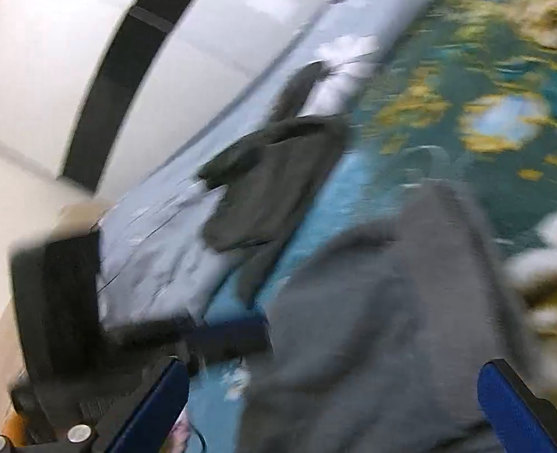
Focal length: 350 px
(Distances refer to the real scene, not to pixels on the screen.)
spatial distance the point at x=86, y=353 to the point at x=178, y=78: 1.703m
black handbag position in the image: not in this picture
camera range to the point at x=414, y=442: 0.146m
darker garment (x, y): x=273, y=187
